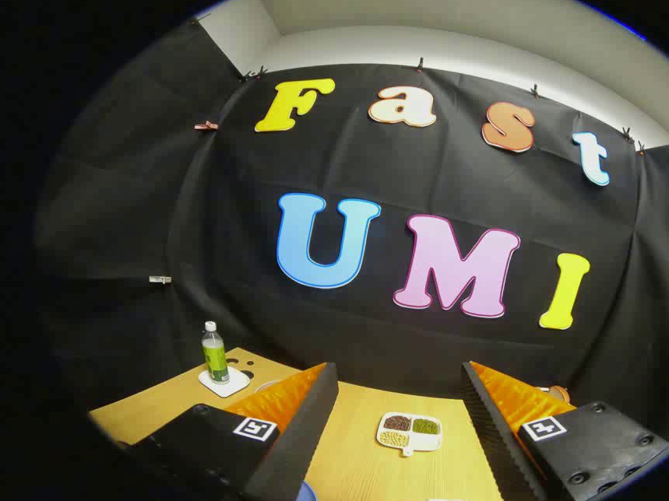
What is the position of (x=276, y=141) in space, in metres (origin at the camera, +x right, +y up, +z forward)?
(-0.240, 0.460, 0.860)

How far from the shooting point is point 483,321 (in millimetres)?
668

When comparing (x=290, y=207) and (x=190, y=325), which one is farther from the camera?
(x=190, y=325)

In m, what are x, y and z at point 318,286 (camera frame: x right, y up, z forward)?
(-0.053, -0.131, 0.815)

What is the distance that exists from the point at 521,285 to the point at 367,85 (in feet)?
3.22

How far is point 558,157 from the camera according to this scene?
1.891 ft

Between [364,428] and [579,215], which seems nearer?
[364,428]

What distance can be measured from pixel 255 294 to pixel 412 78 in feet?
3.51

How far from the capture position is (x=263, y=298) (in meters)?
0.88

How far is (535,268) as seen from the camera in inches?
24.34

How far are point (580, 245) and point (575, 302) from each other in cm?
23.8

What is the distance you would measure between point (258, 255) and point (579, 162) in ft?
4.04

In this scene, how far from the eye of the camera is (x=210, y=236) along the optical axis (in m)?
0.95

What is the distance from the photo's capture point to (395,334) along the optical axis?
747 mm

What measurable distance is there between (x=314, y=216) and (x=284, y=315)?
1.293 feet

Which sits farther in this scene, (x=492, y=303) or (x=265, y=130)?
(x=265, y=130)

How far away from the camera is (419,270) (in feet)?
2.37

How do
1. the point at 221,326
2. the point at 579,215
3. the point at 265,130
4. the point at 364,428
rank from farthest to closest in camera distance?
the point at 221,326, the point at 265,130, the point at 579,215, the point at 364,428

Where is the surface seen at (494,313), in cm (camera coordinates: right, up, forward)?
(49.0, -22.8, 65.7)

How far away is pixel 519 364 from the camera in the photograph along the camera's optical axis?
0.63 metres

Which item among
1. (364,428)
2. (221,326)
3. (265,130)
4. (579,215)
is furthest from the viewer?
(221,326)

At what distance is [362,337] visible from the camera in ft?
2.55

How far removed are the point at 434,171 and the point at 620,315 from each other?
997 millimetres
